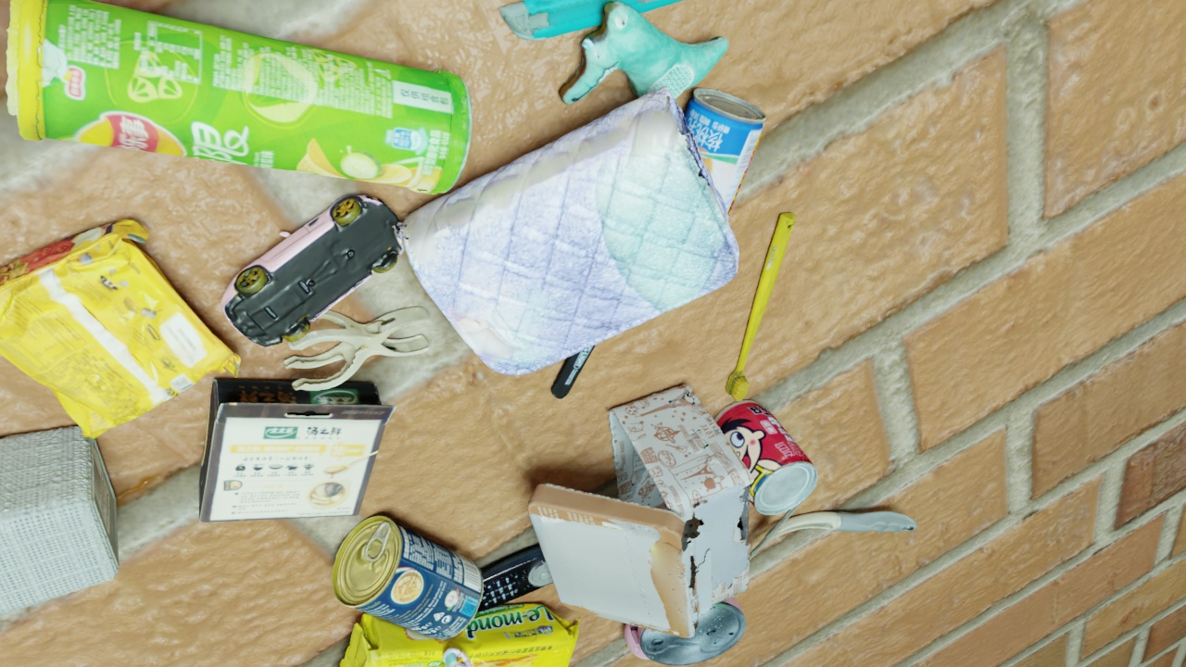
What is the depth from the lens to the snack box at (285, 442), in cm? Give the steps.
Edge pixels: (205, 449), (378, 449)
Physical size parallel to the image plane ≈ 12.2 cm
Size in pixels = 378 − 205 = 173 px
Focal length ≈ 850 px
Distance from the camera = focal length × physical size ÷ size in pixels = 850 × 12.2 ÷ 173 = 59.9 cm
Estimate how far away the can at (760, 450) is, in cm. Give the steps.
Edge pixels: (745, 400), (793, 509)
Physical size parallel to the image plane ≈ 11.1 cm
Size in pixels = √((793 − 745)² + (509 − 400)²) = 119 px
Distance from the camera = focal length × physical size ÷ size in pixels = 850 × 11.1 ÷ 119 = 79.3 cm
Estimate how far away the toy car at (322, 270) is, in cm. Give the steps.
Edge pixels: (236, 329), (393, 212)
Physical size parallel to the image plane ≈ 12.5 cm
Size in pixels = √((393 − 236)² + (329 − 212)²) = 196 px
Distance from the camera = focal length × physical size ÷ size in pixels = 850 × 12.5 ÷ 196 = 54.2 cm
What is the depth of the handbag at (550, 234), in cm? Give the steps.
Edge pixels: (439, 310), (709, 175)
Physical size parallel to the image plane ≈ 19.7 cm
Size in pixels = √((709 − 439)² + (310 − 175)²) = 302 px
Distance from the camera = focal length × physical size ÷ size in pixels = 850 × 19.7 ÷ 302 = 55.4 cm
